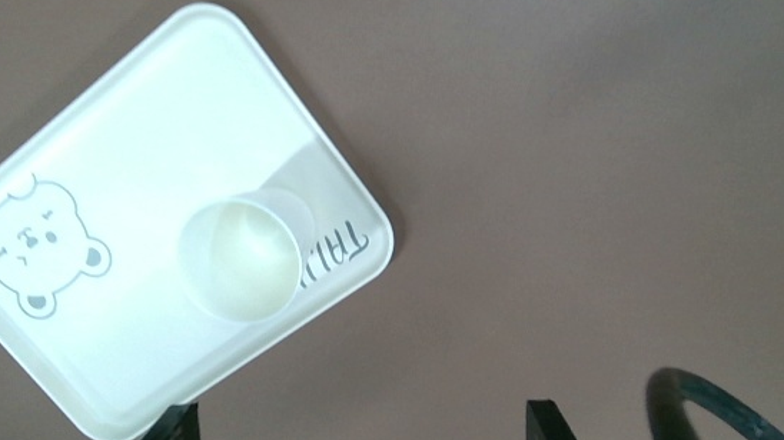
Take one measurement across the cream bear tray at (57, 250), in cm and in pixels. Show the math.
Actual size ≈ 22.3 cm
Edges: (62, 112), (248, 358)
Size in the image = sqrt((248 - 62)^2 + (358 - 112)^2) = 308 px
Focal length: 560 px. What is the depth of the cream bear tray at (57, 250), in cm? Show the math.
Depth = focal length * actual size / size in the image = 560 * 22.3 / 308 = 40.5 cm
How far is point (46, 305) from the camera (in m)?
0.431
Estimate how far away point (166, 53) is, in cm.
37.3
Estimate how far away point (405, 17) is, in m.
0.360
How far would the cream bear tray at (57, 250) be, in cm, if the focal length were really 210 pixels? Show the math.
Depth = focal length * actual size / size in the image = 210 * 22.3 / 308 = 15.2 cm
